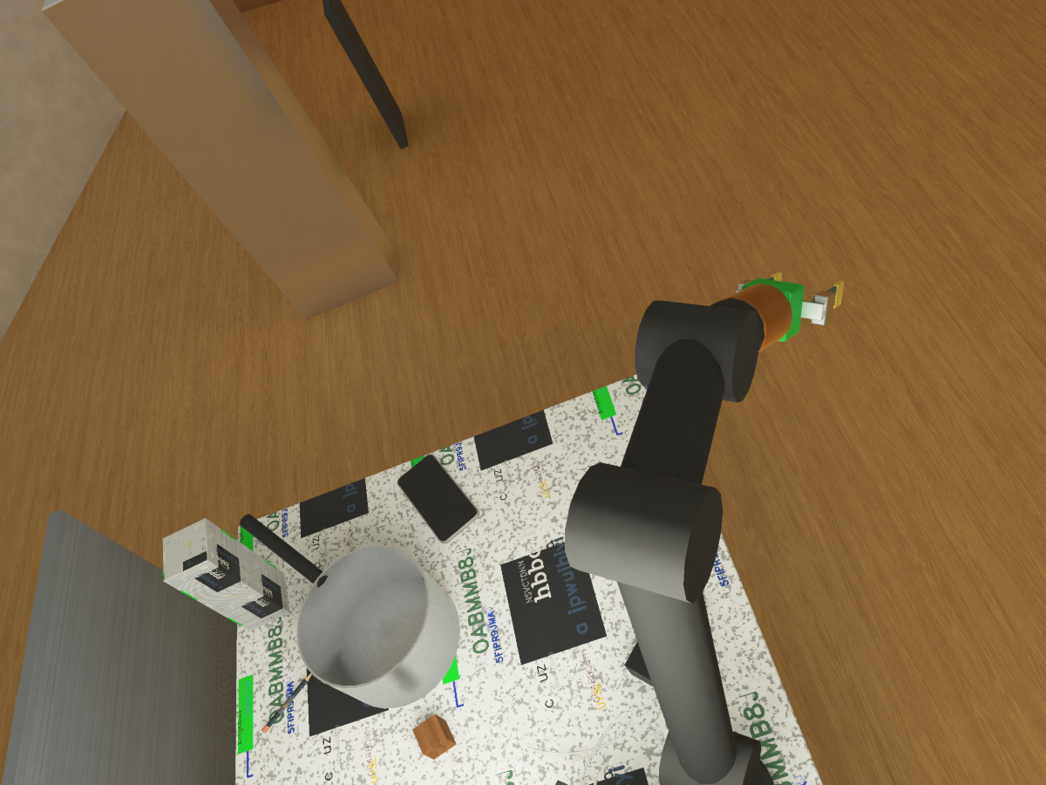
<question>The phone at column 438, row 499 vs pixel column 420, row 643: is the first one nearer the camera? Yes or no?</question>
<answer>no</answer>
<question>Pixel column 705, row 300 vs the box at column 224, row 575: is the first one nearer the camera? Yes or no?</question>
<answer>no</answer>
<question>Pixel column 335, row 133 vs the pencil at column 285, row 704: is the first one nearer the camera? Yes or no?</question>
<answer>no</answer>
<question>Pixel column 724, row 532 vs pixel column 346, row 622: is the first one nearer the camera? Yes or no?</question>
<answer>no</answer>
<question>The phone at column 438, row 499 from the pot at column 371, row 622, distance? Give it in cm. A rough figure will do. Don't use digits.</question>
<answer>twenty-one centimetres</answer>
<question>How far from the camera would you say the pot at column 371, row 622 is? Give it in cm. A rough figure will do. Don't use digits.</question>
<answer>one hundred twenty-six centimetres</answer>
